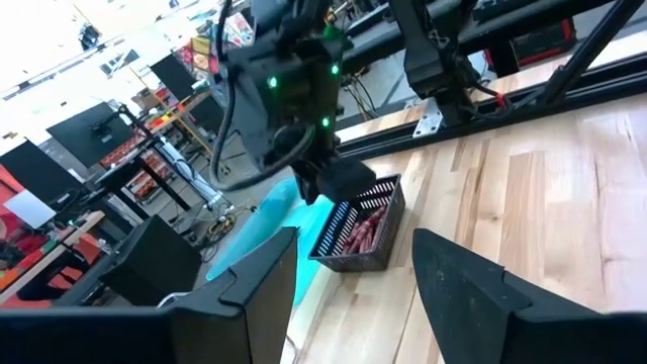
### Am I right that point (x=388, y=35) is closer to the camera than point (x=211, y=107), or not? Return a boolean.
True

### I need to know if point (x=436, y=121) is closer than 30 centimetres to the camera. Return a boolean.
False

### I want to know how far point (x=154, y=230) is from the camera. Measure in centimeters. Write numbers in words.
Two hundred fifty centimetres

